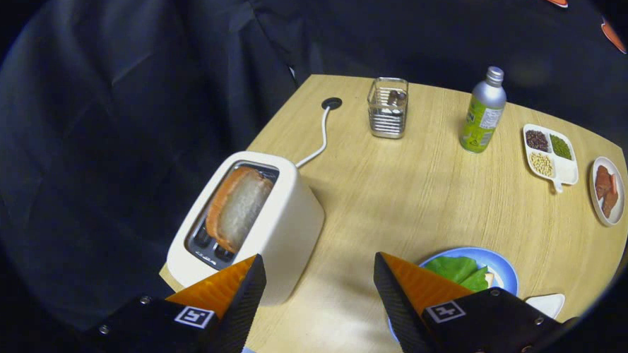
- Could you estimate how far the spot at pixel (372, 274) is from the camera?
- I'd estimate 0.324 metres.
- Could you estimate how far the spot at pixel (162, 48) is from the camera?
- I'd estimate 0.530 metres.
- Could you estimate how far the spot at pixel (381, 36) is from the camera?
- I'd estimate 0.589 metres.
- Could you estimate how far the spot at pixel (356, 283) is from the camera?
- I'd estimate 0.322 metres.
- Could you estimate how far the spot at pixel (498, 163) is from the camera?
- I'd estimate 0.354 metres.
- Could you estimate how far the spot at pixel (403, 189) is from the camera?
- I'd estimate 0.397 metres.
